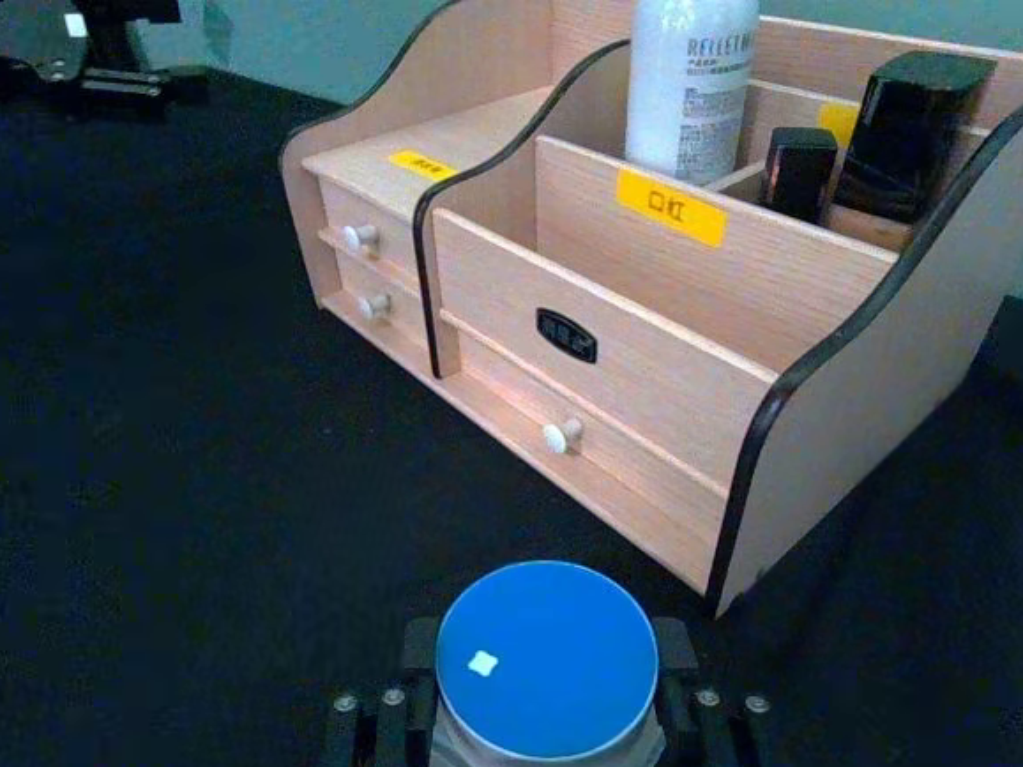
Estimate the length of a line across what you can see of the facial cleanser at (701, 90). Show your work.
True size ≈ 4.2 cm
Opposite edges: (630, 86), (745, 93)
Size in the image = sqrt((745 - 630)^2 + (93 - 86)^2) = 115 px
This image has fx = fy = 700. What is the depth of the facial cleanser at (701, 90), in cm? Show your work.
Distance = focal length * true size / size in the image = 700 * 4.2 / 115 = 25.6 cm
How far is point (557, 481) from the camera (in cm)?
28.0
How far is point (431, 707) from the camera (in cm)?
13.9
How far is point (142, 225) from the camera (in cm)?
49.2
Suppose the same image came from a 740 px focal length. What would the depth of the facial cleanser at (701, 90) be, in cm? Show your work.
Distance = focal length * true size / size in the image = 740 * 4.2 / 115 = 27.0 cm
